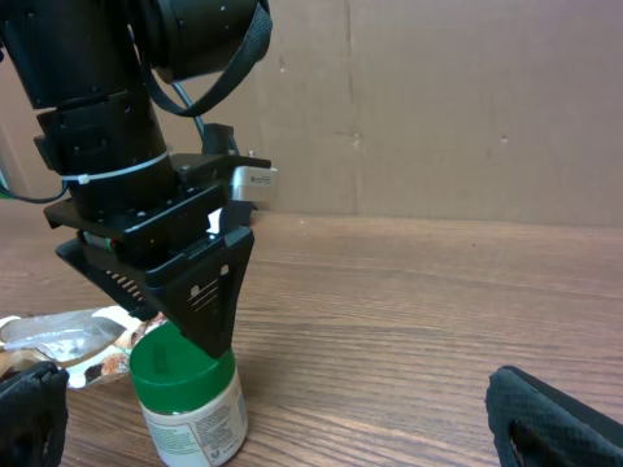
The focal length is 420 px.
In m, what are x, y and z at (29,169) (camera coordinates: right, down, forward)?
(-0.654, -0.149, 0.931)

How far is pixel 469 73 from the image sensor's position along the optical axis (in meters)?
0.528

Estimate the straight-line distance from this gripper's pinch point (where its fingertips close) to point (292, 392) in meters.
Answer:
0.264

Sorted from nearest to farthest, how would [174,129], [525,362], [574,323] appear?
[525,362] → [574,323] → [174,129]

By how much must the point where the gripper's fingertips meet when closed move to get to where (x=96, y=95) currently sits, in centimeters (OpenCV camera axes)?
(-9.3, -9.8, 9.2)

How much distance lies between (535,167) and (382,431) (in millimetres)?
411

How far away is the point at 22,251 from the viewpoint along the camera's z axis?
64.2cm

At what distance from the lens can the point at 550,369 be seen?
345mm

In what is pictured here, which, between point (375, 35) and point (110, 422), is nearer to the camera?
point (110, 422)

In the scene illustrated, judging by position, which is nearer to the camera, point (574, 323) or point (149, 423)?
point (149, 423)

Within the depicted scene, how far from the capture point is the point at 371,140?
0.602 meters

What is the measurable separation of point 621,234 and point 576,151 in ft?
0.384

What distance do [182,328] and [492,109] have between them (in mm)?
481

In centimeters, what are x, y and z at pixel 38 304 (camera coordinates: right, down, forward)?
(-33.3, 8.6, 49.1)

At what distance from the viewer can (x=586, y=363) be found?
0.348 metres

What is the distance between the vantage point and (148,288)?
0.190m

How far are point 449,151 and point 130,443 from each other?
0.497m

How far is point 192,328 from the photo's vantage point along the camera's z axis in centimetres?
22.1

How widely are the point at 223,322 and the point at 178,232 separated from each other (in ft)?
0.213

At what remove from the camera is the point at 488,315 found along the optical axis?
1.348 ft

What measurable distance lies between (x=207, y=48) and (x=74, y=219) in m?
0.113

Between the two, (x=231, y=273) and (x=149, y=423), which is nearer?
(x=231, y=273)

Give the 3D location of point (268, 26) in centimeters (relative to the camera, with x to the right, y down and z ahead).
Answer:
(-2.3, -11.0, 22.2)

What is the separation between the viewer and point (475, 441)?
0.954 feet

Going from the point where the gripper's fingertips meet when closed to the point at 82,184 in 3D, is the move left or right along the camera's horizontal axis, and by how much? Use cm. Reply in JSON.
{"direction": "left", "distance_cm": 10.8}

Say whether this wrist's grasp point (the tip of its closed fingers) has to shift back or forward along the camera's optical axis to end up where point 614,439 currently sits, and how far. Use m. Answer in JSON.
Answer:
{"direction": "back", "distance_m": 0.029}

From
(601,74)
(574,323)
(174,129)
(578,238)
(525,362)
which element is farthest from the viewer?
(174,129)
